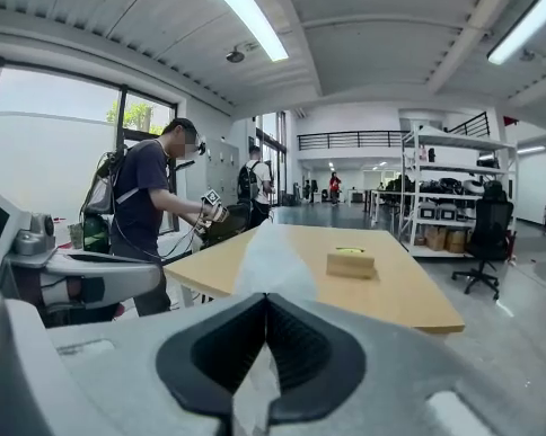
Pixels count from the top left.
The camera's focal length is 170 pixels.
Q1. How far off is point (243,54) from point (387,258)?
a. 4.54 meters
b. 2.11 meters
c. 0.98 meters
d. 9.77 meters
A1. b

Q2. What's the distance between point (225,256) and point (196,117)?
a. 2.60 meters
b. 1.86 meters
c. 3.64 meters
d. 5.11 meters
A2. a

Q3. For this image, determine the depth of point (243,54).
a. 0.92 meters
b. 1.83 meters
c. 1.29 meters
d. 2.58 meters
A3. c

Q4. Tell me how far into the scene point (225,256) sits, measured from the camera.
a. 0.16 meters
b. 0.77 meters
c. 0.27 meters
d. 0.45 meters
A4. b

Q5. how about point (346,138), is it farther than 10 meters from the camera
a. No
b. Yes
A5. a

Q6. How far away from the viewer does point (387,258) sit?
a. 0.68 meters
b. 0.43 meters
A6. a

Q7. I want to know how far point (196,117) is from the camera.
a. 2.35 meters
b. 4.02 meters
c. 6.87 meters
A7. a

